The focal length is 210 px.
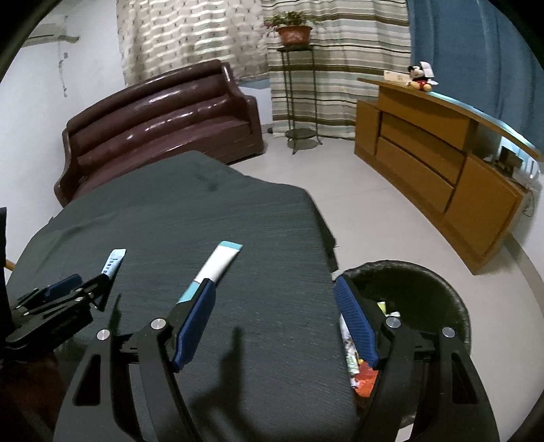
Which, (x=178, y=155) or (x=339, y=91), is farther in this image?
(x=339, y=91)

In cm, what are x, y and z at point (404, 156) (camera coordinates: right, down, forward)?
(75.3, -42.2, 99.8)

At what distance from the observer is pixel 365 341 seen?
68 mm

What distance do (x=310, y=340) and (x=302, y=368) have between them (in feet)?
0.067

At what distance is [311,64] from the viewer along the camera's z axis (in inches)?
53.49

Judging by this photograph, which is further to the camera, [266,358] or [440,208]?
[440,208]

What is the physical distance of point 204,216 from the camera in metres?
0.237

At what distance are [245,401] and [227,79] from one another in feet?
7.119

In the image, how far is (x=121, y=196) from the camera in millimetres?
348

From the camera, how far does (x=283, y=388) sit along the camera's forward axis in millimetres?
101

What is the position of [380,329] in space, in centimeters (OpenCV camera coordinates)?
(4.2, 4.1, 6.9)

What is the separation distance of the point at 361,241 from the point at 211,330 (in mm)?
907

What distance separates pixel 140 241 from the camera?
0.217m

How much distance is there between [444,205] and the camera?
2.587 ft

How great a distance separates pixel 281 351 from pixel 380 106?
137.4cm

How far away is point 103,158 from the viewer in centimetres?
133.3

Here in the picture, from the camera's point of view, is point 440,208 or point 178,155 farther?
point 440,208

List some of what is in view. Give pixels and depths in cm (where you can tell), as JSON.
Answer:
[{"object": "wooden sideboard", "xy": [441, 163], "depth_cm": 73.8}, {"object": "blue tube", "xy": [113, 259], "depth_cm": 19.5}, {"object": "black trash bin", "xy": [425, 282], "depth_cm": 24.5}, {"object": "plant stand", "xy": [295, 88]}]
